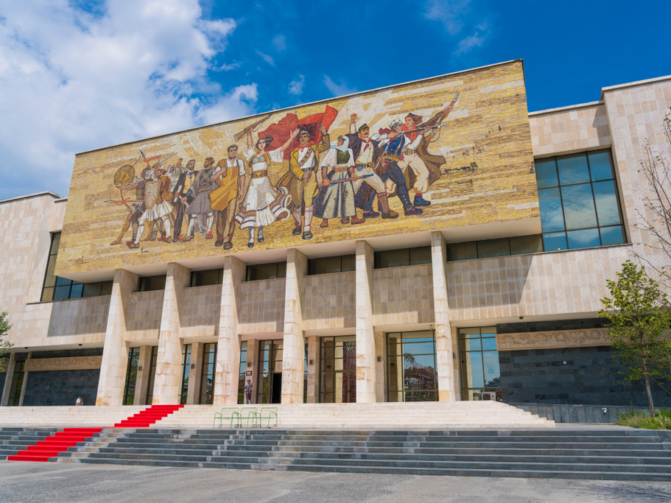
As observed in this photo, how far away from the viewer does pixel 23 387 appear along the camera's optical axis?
3835 centimetres

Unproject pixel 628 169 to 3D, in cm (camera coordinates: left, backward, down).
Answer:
(-1498, -2546, -418)

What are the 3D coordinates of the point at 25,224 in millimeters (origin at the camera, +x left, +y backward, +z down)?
(24061, -38974, -2059)

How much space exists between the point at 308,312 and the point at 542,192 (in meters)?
14.9

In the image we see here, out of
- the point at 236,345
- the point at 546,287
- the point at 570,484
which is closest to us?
the point at 570,484

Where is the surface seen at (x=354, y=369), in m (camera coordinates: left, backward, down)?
(-1.16, -30.21, 7.12)

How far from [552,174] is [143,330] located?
88.6 feet

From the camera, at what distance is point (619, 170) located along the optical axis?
1013 inches

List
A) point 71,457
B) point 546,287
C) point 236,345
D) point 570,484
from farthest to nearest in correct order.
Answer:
point 236,345, point 546,287, point 71,457, point 570,484

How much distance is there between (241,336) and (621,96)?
2538 centimetres

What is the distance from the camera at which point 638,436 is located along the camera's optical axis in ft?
44.7

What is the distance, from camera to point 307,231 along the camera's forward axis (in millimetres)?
28480

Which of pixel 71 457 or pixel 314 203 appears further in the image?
pixel 314 203

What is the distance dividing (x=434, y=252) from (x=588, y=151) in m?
10.5

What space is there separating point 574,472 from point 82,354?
35.0m

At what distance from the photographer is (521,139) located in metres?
25.6

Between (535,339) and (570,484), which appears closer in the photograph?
(570,484)

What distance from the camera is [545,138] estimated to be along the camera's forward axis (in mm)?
27984

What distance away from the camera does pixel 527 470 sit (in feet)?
41.1

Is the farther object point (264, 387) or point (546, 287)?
point (264, 387)

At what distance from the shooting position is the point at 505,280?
2596 cm

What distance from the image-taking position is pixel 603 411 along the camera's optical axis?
23.2 metres

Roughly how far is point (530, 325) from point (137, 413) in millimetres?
21265
